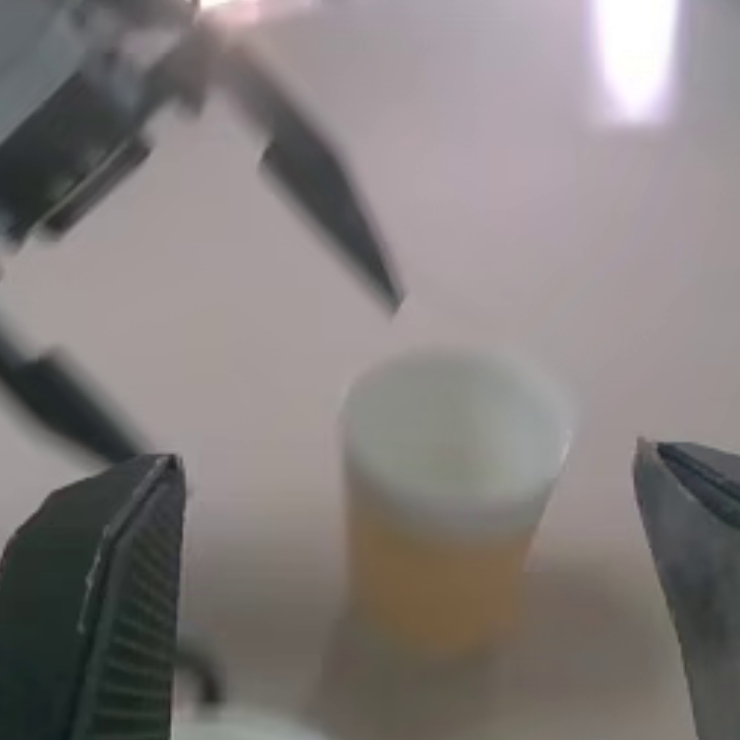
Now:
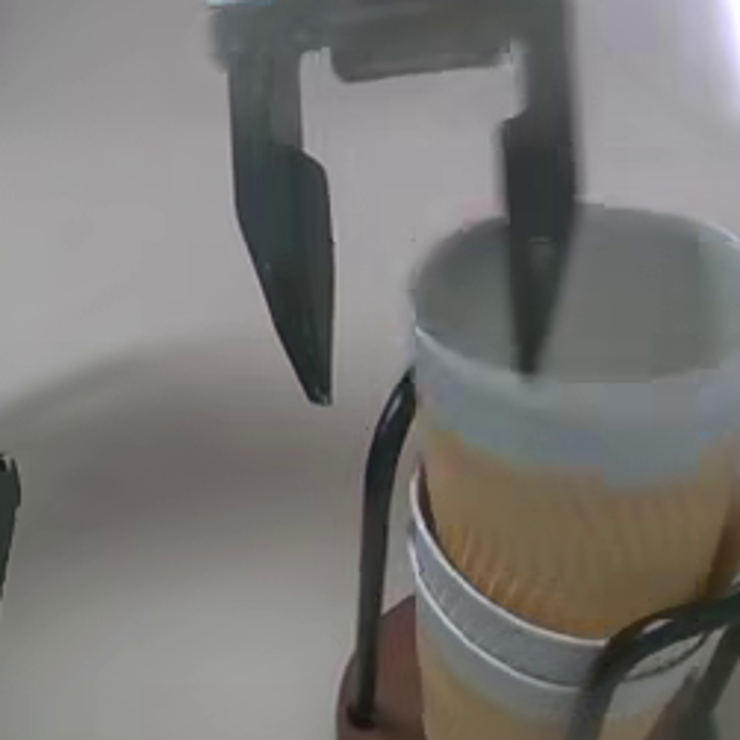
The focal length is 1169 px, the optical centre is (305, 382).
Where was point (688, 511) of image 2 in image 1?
moved
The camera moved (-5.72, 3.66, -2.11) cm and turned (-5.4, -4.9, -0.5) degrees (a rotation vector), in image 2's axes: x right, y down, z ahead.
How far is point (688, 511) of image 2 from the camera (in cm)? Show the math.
Same point in image 1: it moved, so can't triangulate
Estimated depth ≈ 21.0 cm
